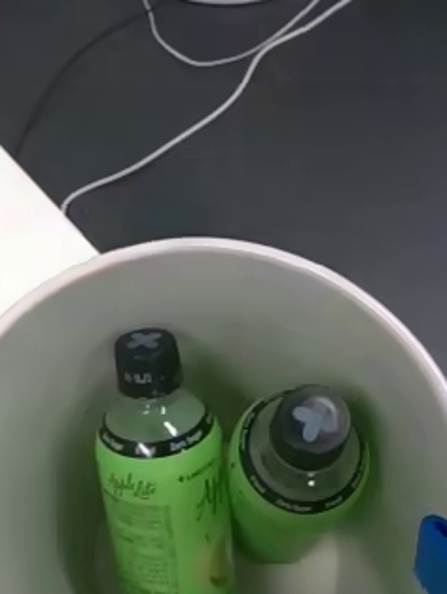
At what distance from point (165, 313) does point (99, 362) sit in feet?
0.147

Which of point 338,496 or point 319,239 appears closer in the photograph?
point 338,496

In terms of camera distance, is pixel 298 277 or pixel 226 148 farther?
pixel 226 148

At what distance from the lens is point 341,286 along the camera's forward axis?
11.86 inches

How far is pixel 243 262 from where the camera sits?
31.5 cm

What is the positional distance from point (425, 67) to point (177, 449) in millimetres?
1403

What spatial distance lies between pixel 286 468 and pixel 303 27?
148.2 cm

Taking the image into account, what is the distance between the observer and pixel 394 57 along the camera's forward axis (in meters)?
1.586

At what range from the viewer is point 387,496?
1.158ft

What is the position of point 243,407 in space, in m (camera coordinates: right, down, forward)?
(0.011, 0.063, 0.426)

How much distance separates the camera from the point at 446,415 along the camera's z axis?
280mm

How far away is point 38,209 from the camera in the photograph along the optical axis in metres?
0.597

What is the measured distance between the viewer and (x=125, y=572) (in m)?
0.377

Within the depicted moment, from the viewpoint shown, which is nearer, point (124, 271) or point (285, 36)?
point (124, 271)

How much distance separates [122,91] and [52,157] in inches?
8.34

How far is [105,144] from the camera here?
1523mm

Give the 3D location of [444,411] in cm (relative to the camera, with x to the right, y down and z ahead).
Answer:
(8.0, 4.2, 28.1)

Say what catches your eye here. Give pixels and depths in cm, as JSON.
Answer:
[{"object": "bottle", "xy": [158, 517], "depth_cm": 35.0}]
